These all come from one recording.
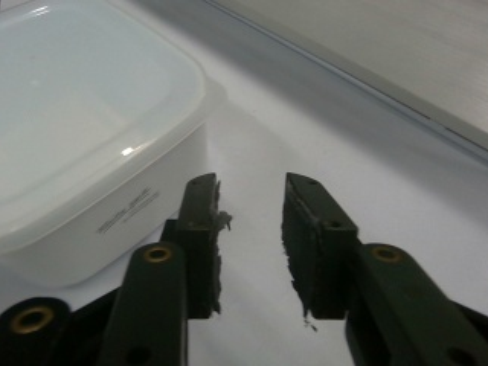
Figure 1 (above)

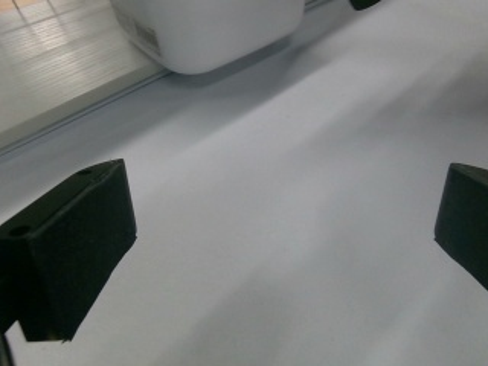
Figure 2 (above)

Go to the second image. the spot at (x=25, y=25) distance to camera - 27.7cm.
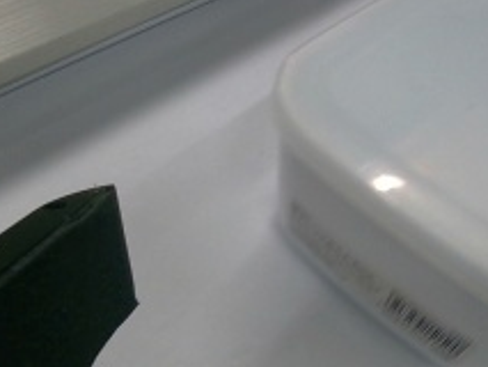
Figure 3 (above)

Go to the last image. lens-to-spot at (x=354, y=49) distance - 15.1cm.
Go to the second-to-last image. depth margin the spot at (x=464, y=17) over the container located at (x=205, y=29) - 9.3cm.
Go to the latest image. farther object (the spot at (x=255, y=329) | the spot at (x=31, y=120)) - The spot at (x=31, y=120).
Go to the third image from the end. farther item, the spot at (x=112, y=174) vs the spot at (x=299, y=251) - The spot at (x=112, y=174).
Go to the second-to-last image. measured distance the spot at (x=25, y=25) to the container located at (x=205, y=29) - 18.0cm.
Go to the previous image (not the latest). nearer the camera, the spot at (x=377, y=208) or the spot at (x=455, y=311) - The spot at (x=455, y=311).
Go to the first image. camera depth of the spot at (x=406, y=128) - 20.9cm.
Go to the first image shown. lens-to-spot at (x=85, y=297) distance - 14.6cm.
